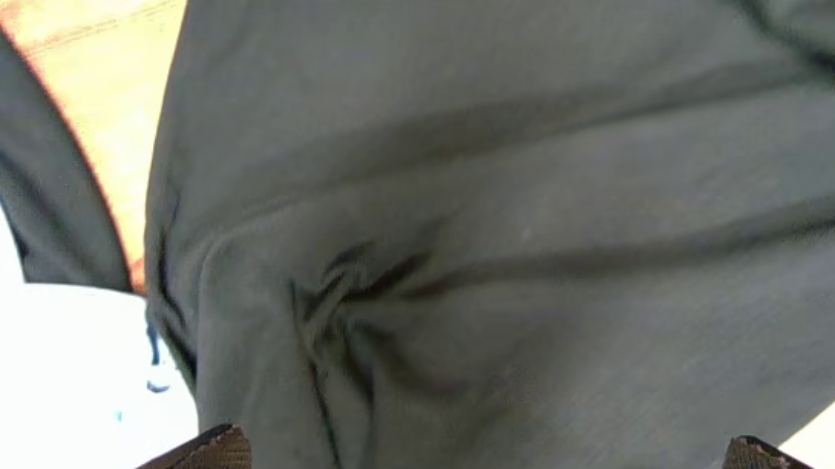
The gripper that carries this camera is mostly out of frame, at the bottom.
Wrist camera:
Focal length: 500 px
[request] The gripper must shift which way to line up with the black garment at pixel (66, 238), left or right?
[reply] Left
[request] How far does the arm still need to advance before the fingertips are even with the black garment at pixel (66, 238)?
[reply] 0.153 m
